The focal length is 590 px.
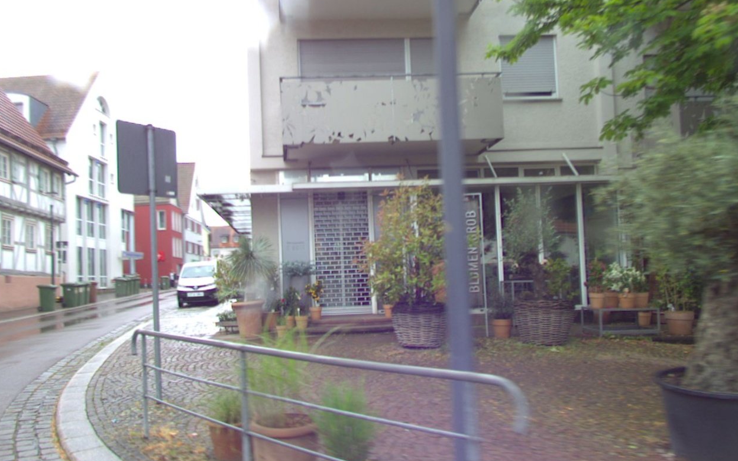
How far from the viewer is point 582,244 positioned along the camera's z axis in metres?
11.5

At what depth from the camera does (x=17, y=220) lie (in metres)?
25.3

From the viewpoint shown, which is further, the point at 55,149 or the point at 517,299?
the point at 55,149

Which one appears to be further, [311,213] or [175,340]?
[311,213]

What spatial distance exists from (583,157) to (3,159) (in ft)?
75.7

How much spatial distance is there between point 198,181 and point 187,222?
664cm

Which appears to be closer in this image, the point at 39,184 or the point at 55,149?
the point at 39,184

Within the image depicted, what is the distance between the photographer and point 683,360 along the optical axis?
7.08 meters

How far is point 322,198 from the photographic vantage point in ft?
38.4

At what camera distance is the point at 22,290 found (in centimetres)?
2542

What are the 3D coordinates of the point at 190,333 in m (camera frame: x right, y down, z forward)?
(-3.42, 1.92, 10.95)

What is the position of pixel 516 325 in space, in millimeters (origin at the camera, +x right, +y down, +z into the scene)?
(2278, 1438, 9390)

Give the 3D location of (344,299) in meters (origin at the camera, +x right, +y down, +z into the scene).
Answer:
(-0.51, 1.34, 11.70)

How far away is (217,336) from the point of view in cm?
1023

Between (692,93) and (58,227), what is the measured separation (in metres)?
28.6

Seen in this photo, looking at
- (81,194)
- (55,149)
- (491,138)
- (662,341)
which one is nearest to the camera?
(662,341)

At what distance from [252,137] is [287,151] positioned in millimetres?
725

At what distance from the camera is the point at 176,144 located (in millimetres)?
6359

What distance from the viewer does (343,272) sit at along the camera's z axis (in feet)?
38.2

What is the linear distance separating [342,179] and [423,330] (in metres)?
3.58

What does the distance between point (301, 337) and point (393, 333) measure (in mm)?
2025

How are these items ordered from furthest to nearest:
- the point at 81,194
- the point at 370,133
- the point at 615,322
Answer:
the point at 81,194 > the point at 370,133 > the point at 615,322

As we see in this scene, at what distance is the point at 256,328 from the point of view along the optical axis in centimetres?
1054
